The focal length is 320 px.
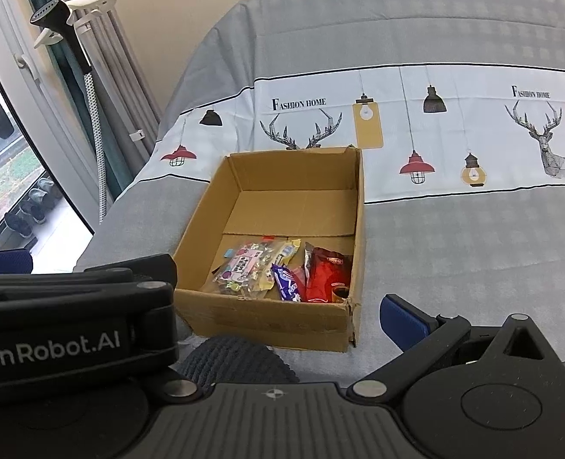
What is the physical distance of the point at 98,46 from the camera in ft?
2.695

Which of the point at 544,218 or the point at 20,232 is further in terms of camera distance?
the point at 20,232

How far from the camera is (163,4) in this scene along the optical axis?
2.843 feet

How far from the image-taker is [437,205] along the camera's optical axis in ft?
2.032

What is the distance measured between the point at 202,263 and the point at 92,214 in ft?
2.711

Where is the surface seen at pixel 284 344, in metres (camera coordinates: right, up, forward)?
(0.003, -0.177, 0.477)

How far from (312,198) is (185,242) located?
284 mm

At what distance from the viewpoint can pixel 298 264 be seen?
538 millimetres

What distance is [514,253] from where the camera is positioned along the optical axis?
19.18 inches

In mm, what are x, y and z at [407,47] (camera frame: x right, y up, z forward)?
(303, 436, 649)

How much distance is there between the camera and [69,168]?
3.330ft

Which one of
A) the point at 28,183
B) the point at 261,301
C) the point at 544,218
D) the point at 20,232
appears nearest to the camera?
the point at 261,301

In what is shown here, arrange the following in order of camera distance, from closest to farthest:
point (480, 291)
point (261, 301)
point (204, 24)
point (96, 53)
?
point (261, 301)
point (480, 291)
point (96, 53)
point (204, 24)

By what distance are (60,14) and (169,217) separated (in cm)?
65.4

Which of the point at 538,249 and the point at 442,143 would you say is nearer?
the point at 538,249

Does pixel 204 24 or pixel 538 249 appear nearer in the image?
pixel 538 249

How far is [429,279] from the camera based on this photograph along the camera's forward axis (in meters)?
0.510

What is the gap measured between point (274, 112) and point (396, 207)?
36.1 cm

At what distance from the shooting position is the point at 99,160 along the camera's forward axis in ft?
2.805

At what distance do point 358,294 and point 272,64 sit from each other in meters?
0.590

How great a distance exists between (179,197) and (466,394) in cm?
58.7

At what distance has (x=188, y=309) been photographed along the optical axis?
47.4 centimetres

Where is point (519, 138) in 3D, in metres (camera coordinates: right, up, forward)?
(0.574, 0.215, 0.605)
